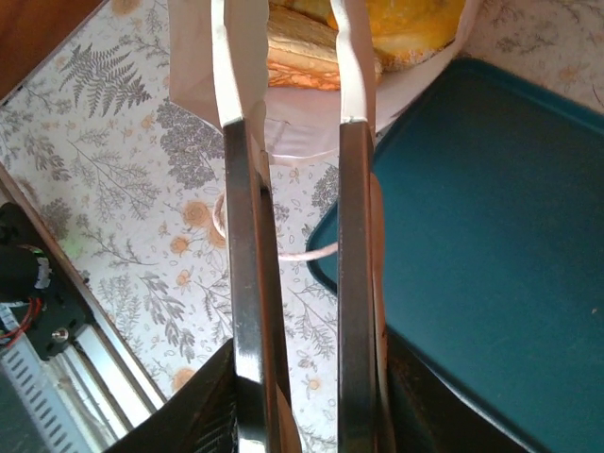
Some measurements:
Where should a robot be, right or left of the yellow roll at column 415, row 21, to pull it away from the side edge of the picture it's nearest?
left

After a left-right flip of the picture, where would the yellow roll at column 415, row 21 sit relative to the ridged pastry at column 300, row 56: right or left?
left

